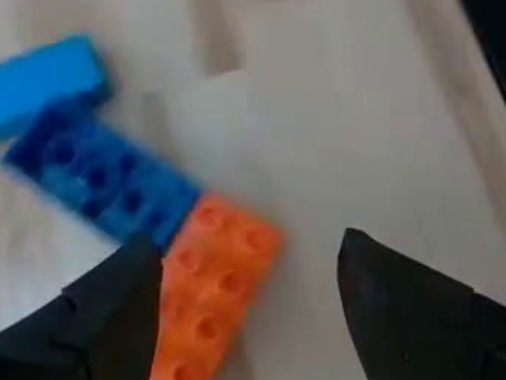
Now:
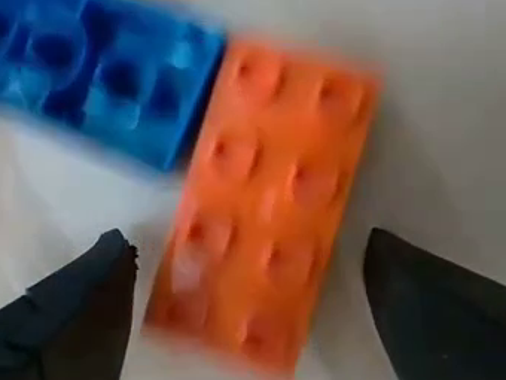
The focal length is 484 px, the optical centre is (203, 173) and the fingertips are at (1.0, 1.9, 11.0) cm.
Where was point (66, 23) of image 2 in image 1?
[107, 162]
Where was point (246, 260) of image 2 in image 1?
[185, 326]
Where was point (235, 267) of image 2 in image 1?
[178, 329]
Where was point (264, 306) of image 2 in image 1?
[190, 356]
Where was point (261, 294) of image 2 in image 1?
[190, 348]
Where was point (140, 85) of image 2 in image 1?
[141, 208]
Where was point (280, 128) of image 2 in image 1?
[220, 251]
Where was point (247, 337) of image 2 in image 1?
[175, 377]
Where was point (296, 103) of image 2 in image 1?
[232, 238]
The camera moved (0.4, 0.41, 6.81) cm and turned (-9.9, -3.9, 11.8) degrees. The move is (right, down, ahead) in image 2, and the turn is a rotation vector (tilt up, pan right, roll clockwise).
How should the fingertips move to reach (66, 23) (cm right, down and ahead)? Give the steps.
Match in image 1: (107, 162)
Lens distortion: small
Without the rotation = (107, 162) rotated by (9.9, 3.9, -11.8) degrees = (131, 95)
Disparity in y = 95 − 23 = 72 px
Pixels from centre = 95 − 173 = -78 px
Depth = (focal length × move down − pixels from centre × move ahead) ÷ disparity = (484 × 0.41 − (-78) × 6.81) ÷ 72 = (198.44 − (-531.18)) ÷ 72 = 729.62 ÷ 72 = 10.1 cm
Right of the camera = (x − centre x) × depth ÷ focal length = (66 − 203) × 10.1 ÷ 484 = -2.9 cm
Down from the camera = (y − centre y) × depth ÷ focal length = (23 − 173) × 10.1 ÷ 484 = -3.1 cm
Offset = (right, down, depth) − fingertips = (-2.9, -3.1, 10.1) − (1.0, 1.9, 11.0) = (-3.9, -5.0, -0.9) cm
Between the fingers? no
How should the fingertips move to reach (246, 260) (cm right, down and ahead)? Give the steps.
Match in image 1: (185, 326)
Lens distortion: small
Without the rotation = (185, 326) rotated by (9.9, 3.9, -11.8) degrees = (240, 236)
Disparity in y = 236 − 260 = -24 px
Pixels from centre = 236 − 173 = 63 px
Depth = (focal length × move down − pixels from centre × move ahead) ÷ disparity = (484 × 0.41 − 63 × 6.81) ÷ (-24) = (198.44 − 429.03) ÷ (-24) = -230.59 ÷ (-24) = 9.6 cm
Right of the camera = (x − centre x) × depth ÷ focal length = (246 − 203) × 9.6 ÷ 484 = 0.9 cm
Down from the camera = (y − centre y) × depth ÷ focal length = (260 − 173) × 9.6 ÷ 484 = 1.7 cm
Offset = (right, down, depth) − fingertips = (0.9, 1.7, 9.6) − (1.0, 1.9, 11.0) = (-0.1, -0.2, -1.4) cm
Between the fingers? yes
